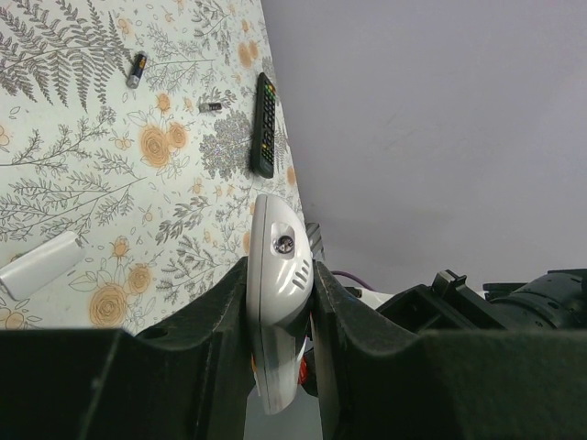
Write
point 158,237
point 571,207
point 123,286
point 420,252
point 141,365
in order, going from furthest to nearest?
point 420,252 → point 571,207 → point 158,237 → point 123,286 → point 141,365

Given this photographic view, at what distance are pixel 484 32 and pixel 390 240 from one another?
409 millimetres

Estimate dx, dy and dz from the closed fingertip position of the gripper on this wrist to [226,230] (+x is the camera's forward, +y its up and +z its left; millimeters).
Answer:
(349, 8, 82)

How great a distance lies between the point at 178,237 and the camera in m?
0.410

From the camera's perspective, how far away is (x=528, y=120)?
60.1 centimetres

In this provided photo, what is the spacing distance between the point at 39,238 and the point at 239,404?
24.8 cm

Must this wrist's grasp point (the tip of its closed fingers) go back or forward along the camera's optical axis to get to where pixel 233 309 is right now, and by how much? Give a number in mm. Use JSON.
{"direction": "back", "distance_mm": 58}

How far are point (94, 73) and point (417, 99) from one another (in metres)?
0.539

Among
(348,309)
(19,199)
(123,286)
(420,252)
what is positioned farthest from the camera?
(420,252)

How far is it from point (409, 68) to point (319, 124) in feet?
0.641

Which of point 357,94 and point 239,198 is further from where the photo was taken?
point 357,94

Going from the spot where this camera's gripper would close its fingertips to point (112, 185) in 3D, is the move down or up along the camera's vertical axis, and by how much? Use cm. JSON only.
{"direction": "up", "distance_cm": 5.3}

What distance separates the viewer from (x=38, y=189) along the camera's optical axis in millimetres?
272

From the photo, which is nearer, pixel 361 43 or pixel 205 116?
pixel 205 116

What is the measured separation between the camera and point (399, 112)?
0.674 m

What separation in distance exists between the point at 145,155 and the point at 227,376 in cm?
34.0

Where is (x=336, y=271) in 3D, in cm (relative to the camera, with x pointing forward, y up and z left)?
(83.8, -11.3, -11.6)

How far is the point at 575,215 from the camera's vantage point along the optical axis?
0.624m

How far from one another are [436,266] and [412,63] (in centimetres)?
39.9

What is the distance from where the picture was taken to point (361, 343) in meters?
0.065

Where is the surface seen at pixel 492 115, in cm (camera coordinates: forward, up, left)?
(61.9, 18.7, -35.9)

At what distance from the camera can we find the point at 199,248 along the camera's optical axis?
1.456 ft

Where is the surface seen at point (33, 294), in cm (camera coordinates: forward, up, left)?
(26.3, -5.3, 18.7)

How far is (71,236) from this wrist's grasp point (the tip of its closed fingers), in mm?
222

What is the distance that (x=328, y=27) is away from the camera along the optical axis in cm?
67.0

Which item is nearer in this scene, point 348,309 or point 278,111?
point 348,309

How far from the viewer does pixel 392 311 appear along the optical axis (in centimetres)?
21.4
